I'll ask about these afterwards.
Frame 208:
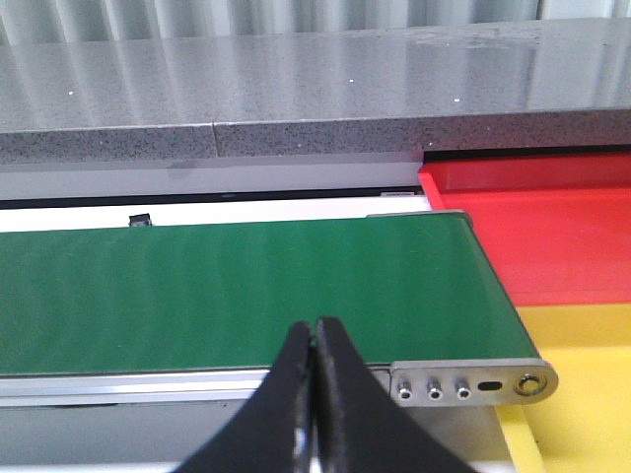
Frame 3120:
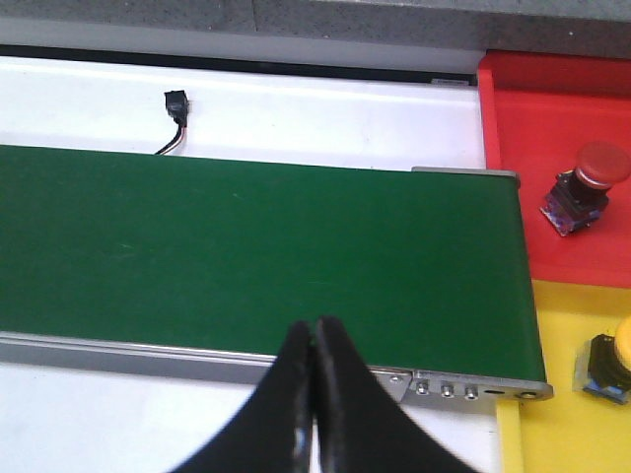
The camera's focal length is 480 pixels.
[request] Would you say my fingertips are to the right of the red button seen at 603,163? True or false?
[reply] false
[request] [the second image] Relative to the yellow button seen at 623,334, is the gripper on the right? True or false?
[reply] false
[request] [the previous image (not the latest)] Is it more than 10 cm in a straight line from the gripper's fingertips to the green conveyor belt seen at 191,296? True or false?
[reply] true
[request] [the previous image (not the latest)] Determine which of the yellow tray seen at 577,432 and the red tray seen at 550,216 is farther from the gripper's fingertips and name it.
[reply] the red tray
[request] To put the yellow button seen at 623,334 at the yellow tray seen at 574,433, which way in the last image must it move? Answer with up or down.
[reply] down
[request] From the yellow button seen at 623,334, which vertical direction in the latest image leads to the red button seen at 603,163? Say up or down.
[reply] up
